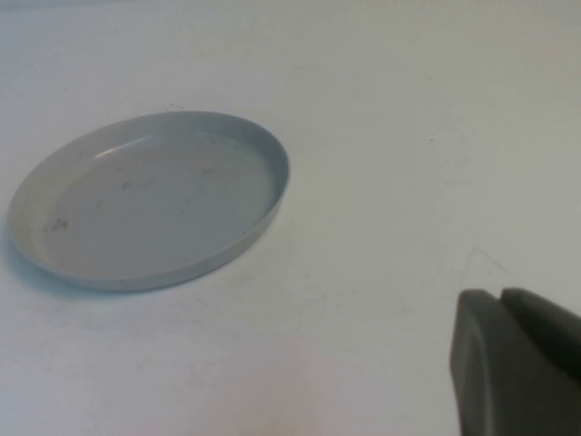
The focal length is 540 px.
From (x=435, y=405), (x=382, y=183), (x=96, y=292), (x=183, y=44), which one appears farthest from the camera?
(x=183, y=44)

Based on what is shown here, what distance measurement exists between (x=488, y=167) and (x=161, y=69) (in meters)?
0.309

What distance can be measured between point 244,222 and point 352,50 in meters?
0.259

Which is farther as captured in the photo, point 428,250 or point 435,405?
point 428,250

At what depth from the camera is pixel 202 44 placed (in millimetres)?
547

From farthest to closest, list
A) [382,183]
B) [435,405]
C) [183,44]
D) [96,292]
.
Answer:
1. [183,44]
2. [382,183]
3. [96,292]
4. [435,405]

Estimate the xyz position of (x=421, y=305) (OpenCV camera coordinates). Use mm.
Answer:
(71, 42, 281)

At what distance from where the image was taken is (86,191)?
1.219 feet

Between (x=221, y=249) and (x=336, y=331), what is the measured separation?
79 millimetres

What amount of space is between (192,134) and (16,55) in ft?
0.868

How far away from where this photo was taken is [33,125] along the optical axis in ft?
1.464

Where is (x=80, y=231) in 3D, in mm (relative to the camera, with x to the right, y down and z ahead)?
(-126, 4, 341)

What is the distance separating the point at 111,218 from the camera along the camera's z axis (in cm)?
34.8

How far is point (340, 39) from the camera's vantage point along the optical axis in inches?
21.09

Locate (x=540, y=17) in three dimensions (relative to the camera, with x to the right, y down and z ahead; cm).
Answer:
(25.5, -20.4, 54.5)

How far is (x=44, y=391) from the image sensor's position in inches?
10.15

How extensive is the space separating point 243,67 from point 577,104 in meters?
0.278

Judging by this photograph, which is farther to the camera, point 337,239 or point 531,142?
point 531,142

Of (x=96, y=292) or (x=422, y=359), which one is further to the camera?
(x=96, y=292)

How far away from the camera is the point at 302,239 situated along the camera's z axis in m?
0.324

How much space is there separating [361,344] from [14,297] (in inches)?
7.52

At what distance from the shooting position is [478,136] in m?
0.393

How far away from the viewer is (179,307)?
0.953 feet
